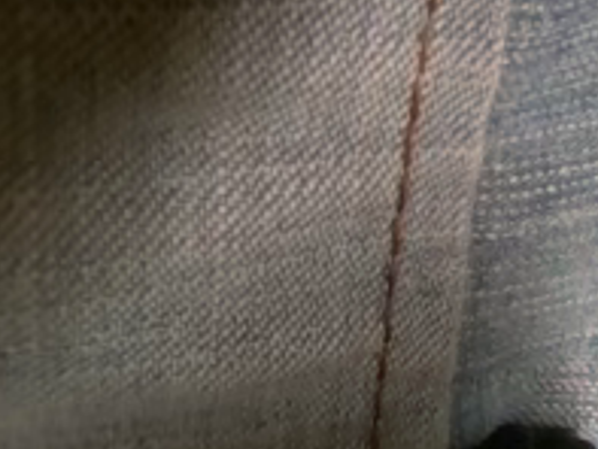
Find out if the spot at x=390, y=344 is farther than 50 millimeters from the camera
Yes.
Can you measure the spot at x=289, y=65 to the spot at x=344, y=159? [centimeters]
About 0.8 centimeters apart.
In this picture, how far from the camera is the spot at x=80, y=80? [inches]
2.6 inches, roughly.
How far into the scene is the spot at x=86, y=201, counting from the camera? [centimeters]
I'd say 6.9 centimeters.
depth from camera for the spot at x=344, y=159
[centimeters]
Approximately 7.2 centimeters.
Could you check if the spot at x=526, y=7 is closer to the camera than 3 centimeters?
No.
